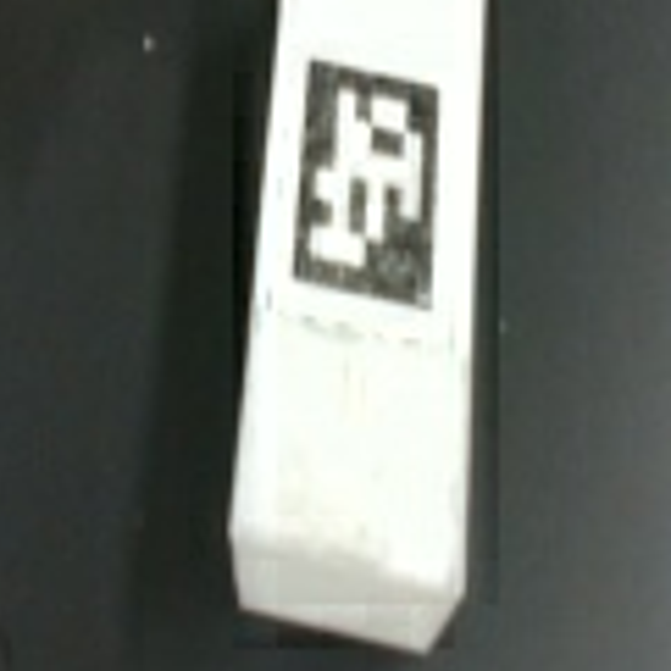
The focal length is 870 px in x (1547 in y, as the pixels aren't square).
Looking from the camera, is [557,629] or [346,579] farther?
[557,629]

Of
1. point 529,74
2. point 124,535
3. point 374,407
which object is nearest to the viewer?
point 374,407

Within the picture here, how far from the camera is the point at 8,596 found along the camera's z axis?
0.451 feet

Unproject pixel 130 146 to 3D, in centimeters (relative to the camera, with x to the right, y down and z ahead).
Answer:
(-3.6, -1.9, 15.3)

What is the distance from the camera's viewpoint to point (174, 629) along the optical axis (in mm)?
138

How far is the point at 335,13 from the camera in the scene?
126 millimetres

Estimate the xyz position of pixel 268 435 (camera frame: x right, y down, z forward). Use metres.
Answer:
(-0.009, 0.007, 0.113)

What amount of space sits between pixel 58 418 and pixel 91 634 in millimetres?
21

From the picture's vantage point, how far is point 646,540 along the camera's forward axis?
0.14 metres

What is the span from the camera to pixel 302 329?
116mm

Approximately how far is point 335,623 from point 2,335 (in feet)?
0.20

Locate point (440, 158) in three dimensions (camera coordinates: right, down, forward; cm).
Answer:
(1.5, -1.4, 12.2)

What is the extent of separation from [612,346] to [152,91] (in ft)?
0.28

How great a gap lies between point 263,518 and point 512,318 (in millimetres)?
58

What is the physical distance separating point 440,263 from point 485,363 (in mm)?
33

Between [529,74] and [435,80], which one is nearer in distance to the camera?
[435,80]

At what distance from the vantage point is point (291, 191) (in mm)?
120

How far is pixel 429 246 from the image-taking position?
119mm

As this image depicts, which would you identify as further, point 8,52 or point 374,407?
point 8,52

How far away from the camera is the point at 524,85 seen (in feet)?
0.52

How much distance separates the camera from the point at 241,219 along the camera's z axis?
15.2cm

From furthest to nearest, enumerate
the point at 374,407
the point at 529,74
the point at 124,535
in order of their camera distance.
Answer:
the point at 529,74 > the point at 124,535 > the point at 374,407

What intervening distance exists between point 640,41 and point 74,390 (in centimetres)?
10.8
